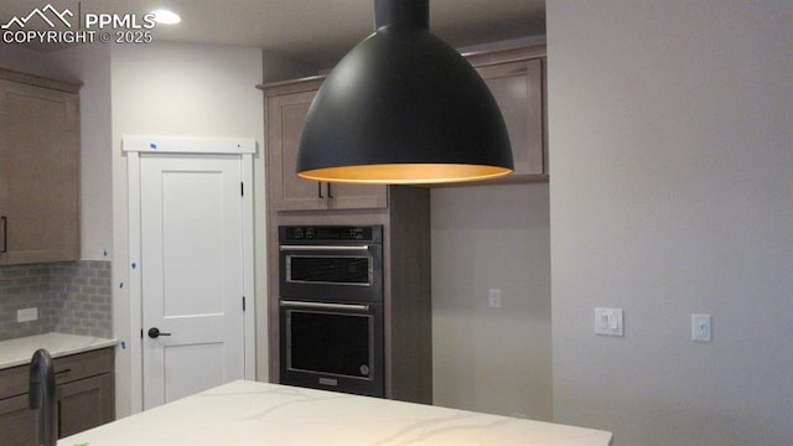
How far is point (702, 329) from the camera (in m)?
2.117
